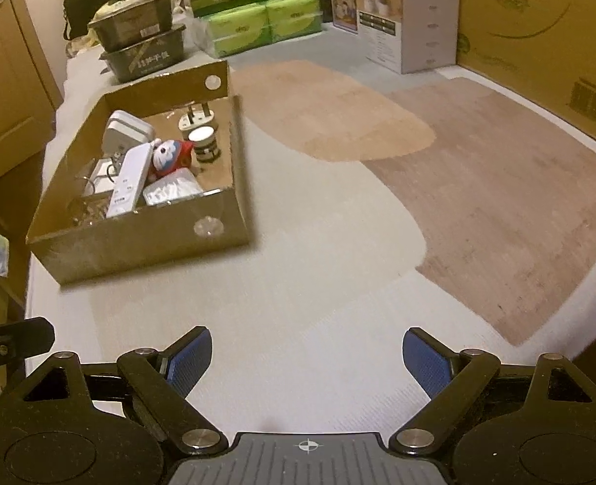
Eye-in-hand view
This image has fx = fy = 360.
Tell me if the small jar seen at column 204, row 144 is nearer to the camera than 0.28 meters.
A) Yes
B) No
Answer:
B)
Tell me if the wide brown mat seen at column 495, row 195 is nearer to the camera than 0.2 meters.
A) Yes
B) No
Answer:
B)
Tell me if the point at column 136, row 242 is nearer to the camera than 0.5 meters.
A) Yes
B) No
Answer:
A)
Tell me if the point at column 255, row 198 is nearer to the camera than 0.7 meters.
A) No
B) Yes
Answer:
B)
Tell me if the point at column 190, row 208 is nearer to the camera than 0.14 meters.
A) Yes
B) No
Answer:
B)
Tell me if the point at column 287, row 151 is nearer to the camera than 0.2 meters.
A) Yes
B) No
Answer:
B)
